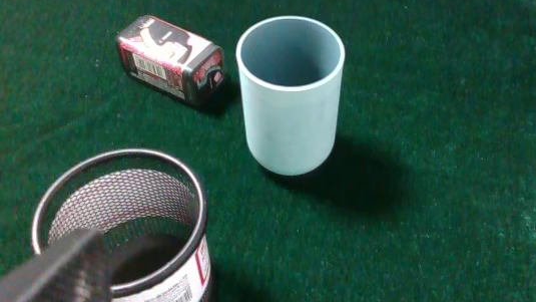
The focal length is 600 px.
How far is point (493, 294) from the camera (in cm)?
39.9
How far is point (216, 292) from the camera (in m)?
0.39
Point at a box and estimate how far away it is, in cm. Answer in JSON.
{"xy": [165, 56], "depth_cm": 48.2}
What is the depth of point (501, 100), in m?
0.52
